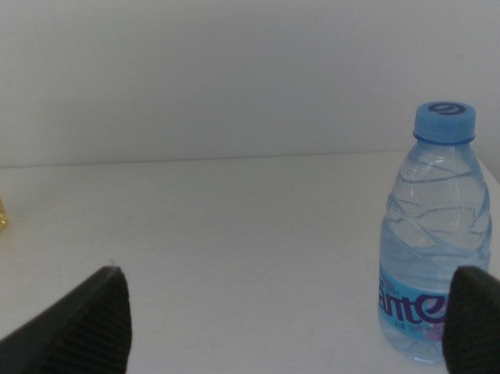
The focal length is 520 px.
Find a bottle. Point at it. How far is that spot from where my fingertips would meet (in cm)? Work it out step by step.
Where the fingertips would meet: at (289, 304), depth ≈ 11.9 cm
Bottle: at (436, 228), depth ≈ 28.9 cm
Forward = object depth − fingertip depth = 28.9 − 11.9 = 17.0 cm
Right of the fingertips ≈ 9.0 cm
Down from the fingertips ≈ 0.3 cm
Distance = √(forward² + right² + down²) = √(17.0² + 9.0² + 0.3²) = 19.2 cm
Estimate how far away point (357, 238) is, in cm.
47.1
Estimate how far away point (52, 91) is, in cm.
62.2
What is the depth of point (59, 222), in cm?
50.6
